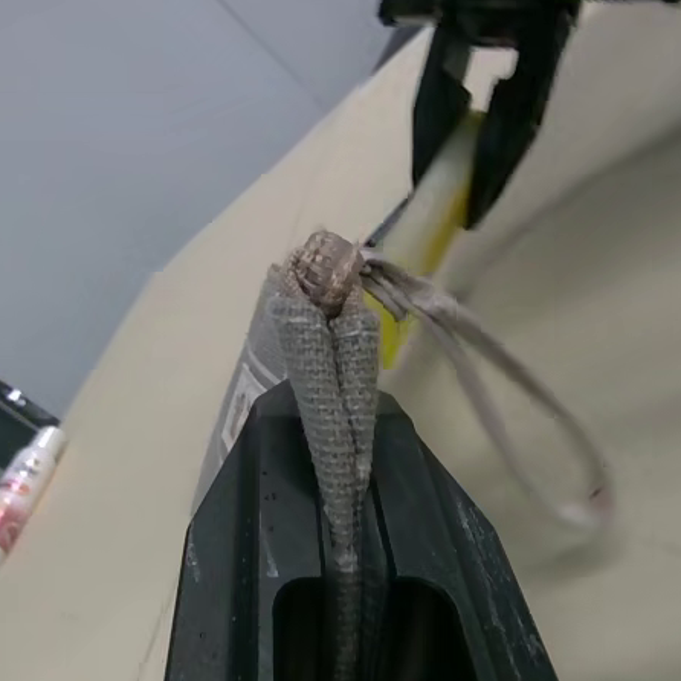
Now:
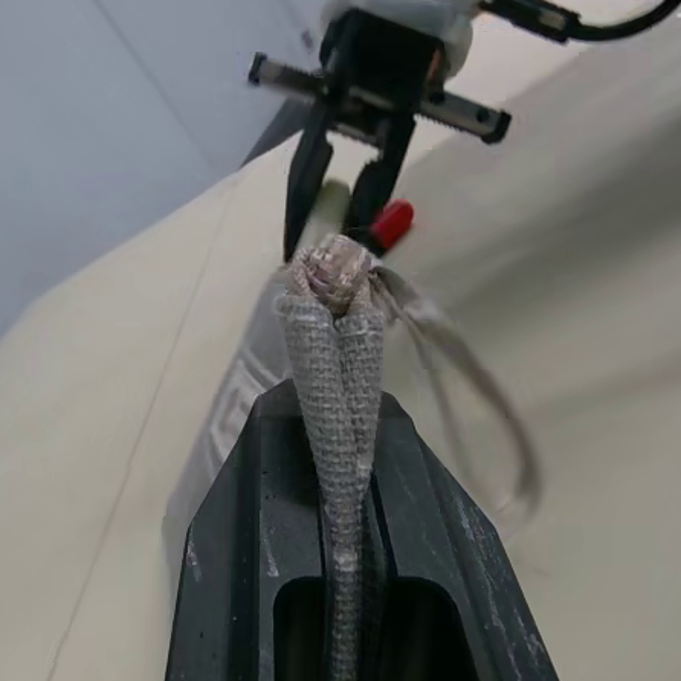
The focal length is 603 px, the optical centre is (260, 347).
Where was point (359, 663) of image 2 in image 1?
on the gripper
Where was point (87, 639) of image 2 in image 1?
hidden
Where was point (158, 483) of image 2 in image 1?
hidden
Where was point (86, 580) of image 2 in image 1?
hidden
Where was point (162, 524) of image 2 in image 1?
hidden
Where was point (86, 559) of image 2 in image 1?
hidden
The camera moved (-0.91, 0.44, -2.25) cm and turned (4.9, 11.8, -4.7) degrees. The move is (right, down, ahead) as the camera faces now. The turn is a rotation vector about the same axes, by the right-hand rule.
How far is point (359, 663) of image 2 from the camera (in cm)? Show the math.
Match in image 1: it moves with the camera, so can't triangulate
Estimated depth ≈ 6.2 cm
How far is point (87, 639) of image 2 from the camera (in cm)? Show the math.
Match in image 1: hidden, so can't triangulate
Estimated depth ≈ 23.5 cm
